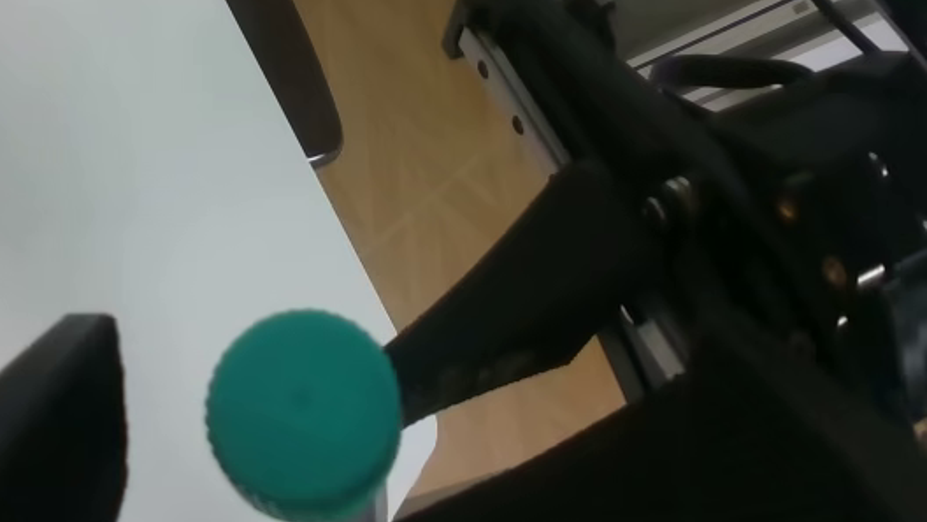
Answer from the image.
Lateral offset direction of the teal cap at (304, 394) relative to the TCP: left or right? Left.
